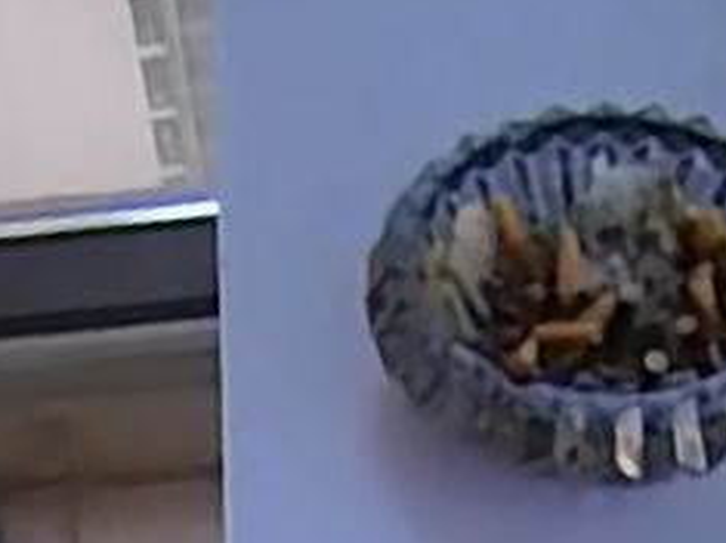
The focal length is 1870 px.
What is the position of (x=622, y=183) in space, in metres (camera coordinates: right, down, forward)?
(0.102, -0.035, 0.742)

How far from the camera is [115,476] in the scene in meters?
1.66

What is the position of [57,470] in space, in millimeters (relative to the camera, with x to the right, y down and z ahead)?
(-272, 177, 1647)

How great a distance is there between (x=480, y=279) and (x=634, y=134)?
84mm

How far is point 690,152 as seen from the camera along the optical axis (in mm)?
740

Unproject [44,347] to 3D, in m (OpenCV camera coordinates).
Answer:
(-0.274, 0.065, 1.595)

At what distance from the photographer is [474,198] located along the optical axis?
732 millimetres

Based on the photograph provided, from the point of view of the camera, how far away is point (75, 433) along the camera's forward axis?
1.62 metres

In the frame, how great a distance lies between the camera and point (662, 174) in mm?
741

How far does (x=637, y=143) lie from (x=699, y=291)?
75 millimetres

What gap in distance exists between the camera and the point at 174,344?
1.59m

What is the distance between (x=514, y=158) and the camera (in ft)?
2.44

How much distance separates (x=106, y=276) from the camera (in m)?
1.60

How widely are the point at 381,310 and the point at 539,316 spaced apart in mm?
69

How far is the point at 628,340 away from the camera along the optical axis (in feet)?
2.24
